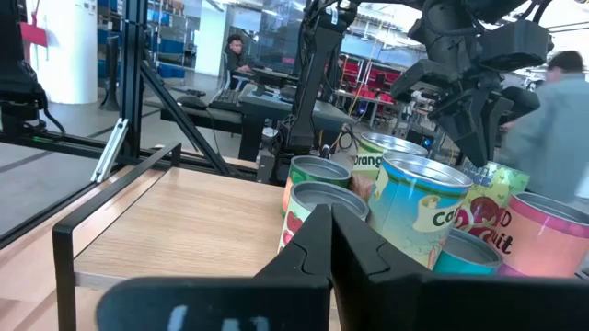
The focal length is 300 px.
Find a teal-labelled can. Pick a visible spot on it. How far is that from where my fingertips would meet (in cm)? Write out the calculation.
Where the fingertips would meet: at (327, 218), depth ~ 10.9 cm
Teal-labelled can: at (414, 207), depth ~ 21.0 cm
Ahead = object depth - fingertip depth = 21.0 - 10.9 = 10.1 cm
Right of the fingertips ~ 7.1 cm
Down from the fingertips ~ 0.9 cm
Straight-line distance = sqrt(ahead**2 + right**2 + down**2) = sqrt(10.1**2 + 7.1**2 + 0.9**2) = 12.4 cm
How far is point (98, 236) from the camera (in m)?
0.224
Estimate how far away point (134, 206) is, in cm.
27.5
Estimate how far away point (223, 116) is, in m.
1.169
